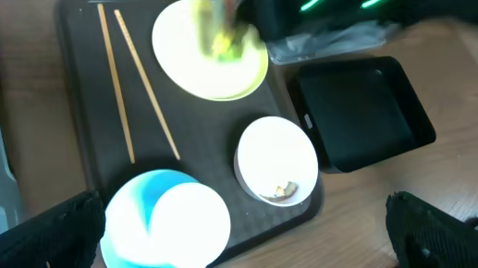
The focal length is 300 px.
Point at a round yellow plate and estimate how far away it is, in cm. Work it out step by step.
Location: (221, 81)
Opposite edges: (157, 19), (259, 84)
Size in the image = sqrt((259 - 157)^2 + (84 - 19)^2) = 121 px
True size: about 18.4 cm
Depth = focal length * true size / size in the image = 300 * 18.4 / 121 = 45.6 cm
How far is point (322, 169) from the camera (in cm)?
46.9
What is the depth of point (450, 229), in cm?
7.0
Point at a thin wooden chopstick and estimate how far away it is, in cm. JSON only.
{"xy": [116, 12], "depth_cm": 44.0}
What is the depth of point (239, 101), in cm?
46.2
